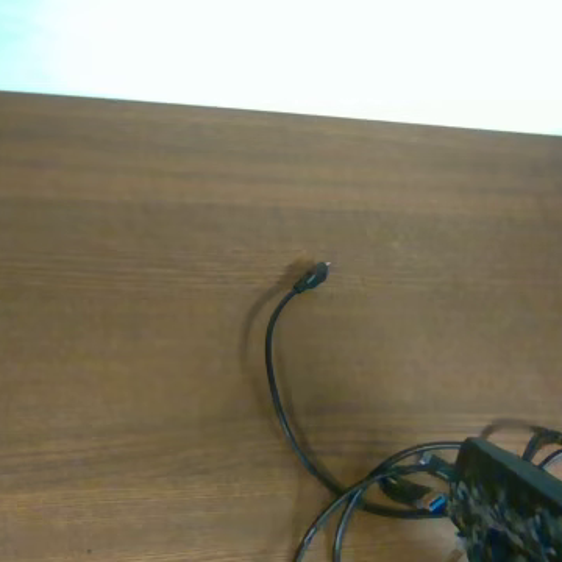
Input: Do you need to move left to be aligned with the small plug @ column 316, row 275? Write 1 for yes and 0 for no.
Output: 0
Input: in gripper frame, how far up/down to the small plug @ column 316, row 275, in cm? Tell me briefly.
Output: Move 15.4cm down.
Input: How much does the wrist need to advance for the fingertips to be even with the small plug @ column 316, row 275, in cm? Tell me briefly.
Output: Approx. 40.7cm.
